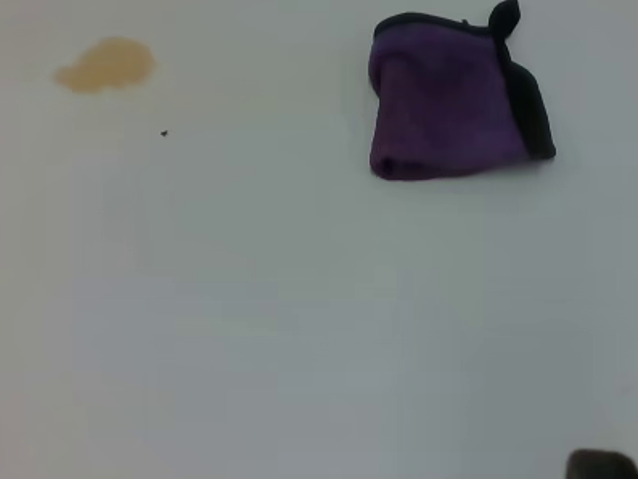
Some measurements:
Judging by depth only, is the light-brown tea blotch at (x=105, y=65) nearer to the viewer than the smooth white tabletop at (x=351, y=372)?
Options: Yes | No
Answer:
No
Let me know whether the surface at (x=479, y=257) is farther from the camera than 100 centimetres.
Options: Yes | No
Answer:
No
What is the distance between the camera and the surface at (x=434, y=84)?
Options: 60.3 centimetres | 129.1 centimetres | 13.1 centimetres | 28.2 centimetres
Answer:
60.3 centimetres
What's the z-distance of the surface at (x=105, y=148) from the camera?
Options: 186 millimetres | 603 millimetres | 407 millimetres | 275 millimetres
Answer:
603 millimetres
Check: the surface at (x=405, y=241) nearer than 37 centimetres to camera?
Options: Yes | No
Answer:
No
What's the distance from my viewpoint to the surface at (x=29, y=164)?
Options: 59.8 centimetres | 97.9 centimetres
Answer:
59.8 centimetres
